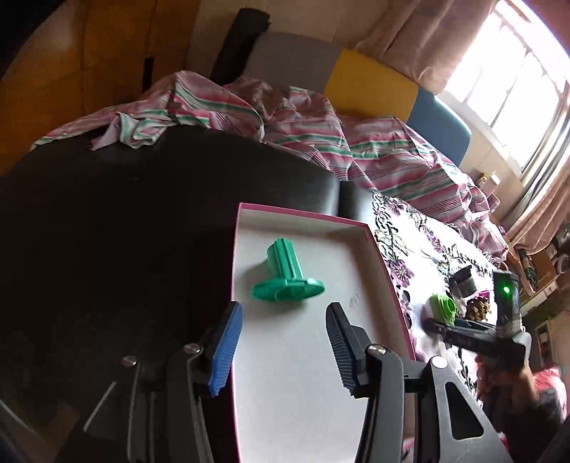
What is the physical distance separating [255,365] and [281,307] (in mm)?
66

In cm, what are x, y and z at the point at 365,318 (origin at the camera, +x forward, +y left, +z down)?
(24.0, -9.8, 8.3)

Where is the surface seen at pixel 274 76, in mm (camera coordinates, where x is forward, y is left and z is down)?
(725, 37, -743)

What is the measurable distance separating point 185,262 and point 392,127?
79.7cm

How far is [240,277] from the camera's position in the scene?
230mm

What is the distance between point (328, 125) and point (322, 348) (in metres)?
0.609

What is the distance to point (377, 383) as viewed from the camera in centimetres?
5.9

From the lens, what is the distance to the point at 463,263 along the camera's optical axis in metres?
0.430

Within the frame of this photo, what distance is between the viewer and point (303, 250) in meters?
0.278

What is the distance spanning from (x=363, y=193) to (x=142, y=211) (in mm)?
414

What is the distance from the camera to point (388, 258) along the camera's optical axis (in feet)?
1.073

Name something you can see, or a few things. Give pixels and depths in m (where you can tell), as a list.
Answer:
- teal plastic spool (285, 274): 0.207 m
- striped sheet (303, 121): 0.571 m
- window (517, 82)
- pink-rimmed white box (356, 228): 0.305 m

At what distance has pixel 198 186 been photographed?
12.24 inches

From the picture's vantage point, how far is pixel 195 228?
0.262 meters

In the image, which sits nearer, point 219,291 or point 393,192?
point 219,291

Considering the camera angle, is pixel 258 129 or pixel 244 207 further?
pixel 258 129

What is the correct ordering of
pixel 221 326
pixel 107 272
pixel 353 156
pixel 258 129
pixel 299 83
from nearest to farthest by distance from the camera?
pixel 221 326 < pixel 107 272 < pixel 258 129 < pixel 353 156 < pixel 299 83

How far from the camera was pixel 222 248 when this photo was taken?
25.6cm
